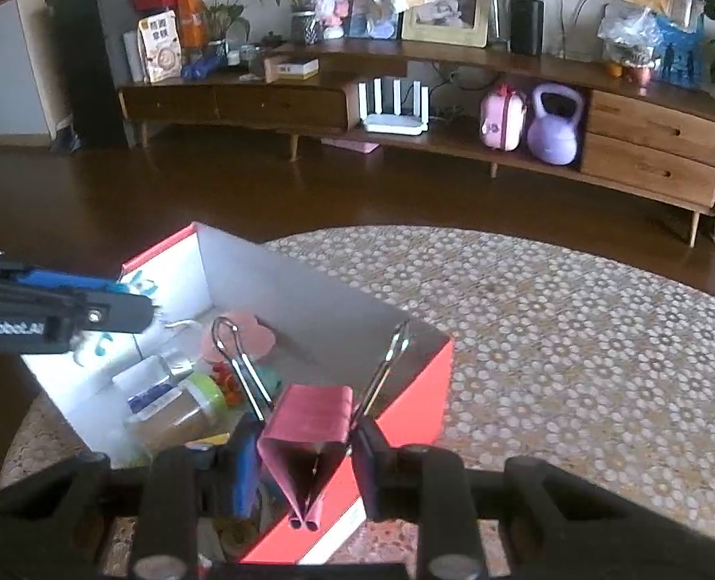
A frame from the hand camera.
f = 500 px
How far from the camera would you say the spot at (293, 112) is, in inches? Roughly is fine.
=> about 73 inches
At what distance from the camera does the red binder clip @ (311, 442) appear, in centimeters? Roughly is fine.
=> about 12 centimeters
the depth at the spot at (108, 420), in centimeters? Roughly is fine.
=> about 41 centimeters
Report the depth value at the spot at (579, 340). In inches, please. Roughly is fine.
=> about 19 inches
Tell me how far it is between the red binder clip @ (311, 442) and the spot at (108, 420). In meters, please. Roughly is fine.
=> about 0.37 meters
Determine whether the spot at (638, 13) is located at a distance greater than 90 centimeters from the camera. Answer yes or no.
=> yes
